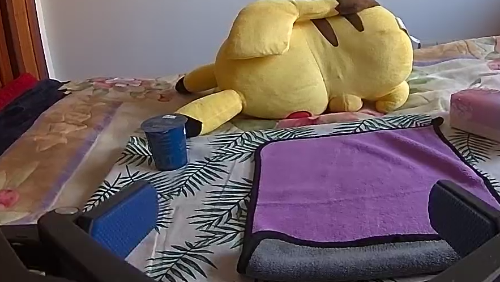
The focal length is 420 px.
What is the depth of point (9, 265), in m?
0.062
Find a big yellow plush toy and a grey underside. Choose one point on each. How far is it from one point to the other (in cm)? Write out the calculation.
Big yellow plush toy: at (287, 58), depth: about 76.4 cm
Grey underside: at (278, 260), depth: about 35.6 cm
Offset in the image plane: about 20.6 cm
Depth offset = 76.4 - 35.6 = 40.8 cm
Total distance = sqrt(offset in the image plane^2 + depth offset^2) = sqrt(20.6^2 + 40.8^2) = 45.7 cm
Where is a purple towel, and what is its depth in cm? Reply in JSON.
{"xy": [337, 206], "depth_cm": 46.2}
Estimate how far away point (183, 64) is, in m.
1.851
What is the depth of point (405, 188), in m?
0.481
